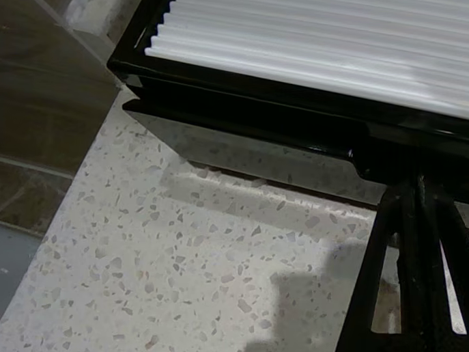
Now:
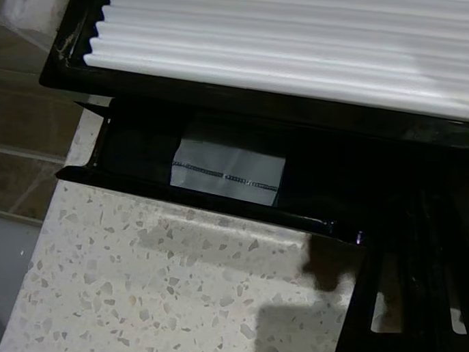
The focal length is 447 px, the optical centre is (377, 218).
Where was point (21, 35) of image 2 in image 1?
[74, 37]
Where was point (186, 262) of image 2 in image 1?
[193, 243]
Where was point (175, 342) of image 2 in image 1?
[176, 313]
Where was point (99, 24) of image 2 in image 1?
[159, 26]
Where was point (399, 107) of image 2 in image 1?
[398, 103]
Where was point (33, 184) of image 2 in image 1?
[19, 192]
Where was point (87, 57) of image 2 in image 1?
[147, 50]
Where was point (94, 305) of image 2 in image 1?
[102, 277]
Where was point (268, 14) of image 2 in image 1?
[300, 29]
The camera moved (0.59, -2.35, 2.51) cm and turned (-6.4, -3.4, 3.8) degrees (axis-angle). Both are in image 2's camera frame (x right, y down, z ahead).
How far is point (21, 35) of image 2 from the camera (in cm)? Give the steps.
Match in image 1: (74, 37)
Lens distortion: small
Without the rotation = (74, 37) rotated by (6.4, 3.4, -3.8) degrees = (85, 5)
Shift in x = 85 - 21 = 64 px
Pixels from centre = 85 - 377 = -292 px
Depth = (focal length × move right - pixels from centre × move ahead) / shift = (447 × 0.59 - (-292) × 2.51) / 64 = (263.73 - (-732.92)) / 64 = 996.65 / 64 = 15.6 cm
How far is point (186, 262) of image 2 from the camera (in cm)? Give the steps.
Match in image 1: (193, 243)
Lens distortion: small
Without the rotation = (193, 243) rotated by (6.4, 3.4, -3.8) degrees = (224, 204)
Shift in y = 204 - 262 = -58 px
Pixels from centre = 204 - 218 = -14 px
Depth = (focal length × move down - pixels from centre × move ahead) / shift = (447 × (-2.35) - (-14) × 2.51) / (-58) = (-1050.45 - (-35.14)) / (-58) = -1015.31 / (-58) = 17.5 cm
